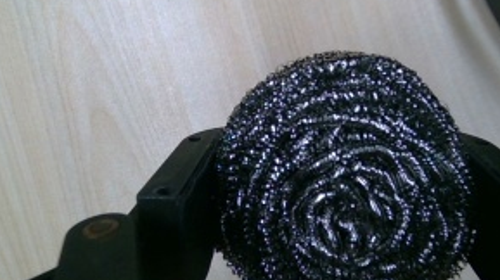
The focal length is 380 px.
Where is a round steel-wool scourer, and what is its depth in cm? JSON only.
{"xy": [348, 234], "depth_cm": 7.3}
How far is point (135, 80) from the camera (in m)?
0.16
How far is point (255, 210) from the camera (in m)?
0.07
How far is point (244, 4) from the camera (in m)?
0.15
